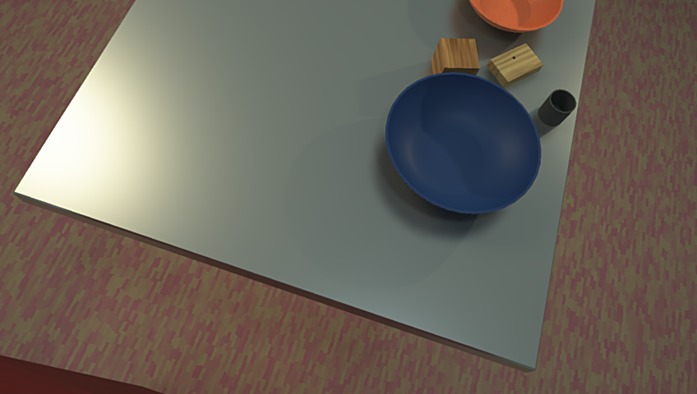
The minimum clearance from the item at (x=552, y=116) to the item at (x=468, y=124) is 1.8 in.
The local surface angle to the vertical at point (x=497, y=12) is 90°.
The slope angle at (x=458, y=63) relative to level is 1°.
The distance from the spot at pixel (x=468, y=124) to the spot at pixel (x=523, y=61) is 5.0 in.
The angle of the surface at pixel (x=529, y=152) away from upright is 31°.
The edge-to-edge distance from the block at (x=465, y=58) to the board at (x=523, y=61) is 1.2 in.
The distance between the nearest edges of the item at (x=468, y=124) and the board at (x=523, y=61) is 1.9 in.
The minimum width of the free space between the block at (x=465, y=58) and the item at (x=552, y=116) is 3.8 in.
